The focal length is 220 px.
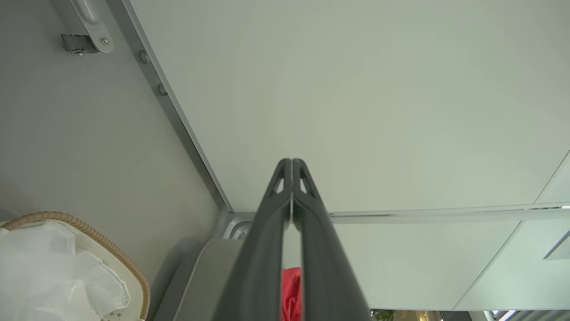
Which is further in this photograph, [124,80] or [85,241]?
[124,80]

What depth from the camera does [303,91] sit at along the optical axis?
57.0 cm

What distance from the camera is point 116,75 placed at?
20.79 inches

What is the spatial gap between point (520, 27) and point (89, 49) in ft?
2.935

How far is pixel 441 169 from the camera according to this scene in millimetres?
648

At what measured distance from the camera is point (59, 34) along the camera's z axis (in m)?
0.404

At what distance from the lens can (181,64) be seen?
0.565 meters

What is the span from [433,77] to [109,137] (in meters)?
0.779

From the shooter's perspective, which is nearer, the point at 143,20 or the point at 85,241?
the point at 85,241

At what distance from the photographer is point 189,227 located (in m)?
0.752

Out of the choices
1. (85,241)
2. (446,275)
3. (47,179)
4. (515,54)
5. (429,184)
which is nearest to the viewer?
(85,241)

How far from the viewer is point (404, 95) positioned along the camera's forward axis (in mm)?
537

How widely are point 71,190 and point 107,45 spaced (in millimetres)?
306

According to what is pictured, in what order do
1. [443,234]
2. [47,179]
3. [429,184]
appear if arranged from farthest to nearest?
[443,234], [429,184], [47,179]

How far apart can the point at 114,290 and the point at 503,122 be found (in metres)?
0.961

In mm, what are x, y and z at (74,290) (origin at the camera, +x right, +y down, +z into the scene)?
(-371, 239, 353)

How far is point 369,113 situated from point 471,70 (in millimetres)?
238

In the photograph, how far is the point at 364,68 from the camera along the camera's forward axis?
514mm

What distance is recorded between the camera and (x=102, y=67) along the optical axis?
1.612 ft

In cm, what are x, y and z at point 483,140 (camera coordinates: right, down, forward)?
(54.0, -3.7, 57.0)

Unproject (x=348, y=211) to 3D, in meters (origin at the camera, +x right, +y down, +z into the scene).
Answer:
(0.242, 0.220, 0.829)

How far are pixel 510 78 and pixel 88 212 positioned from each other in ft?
3.227

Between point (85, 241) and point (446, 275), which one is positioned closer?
point (85, 241)
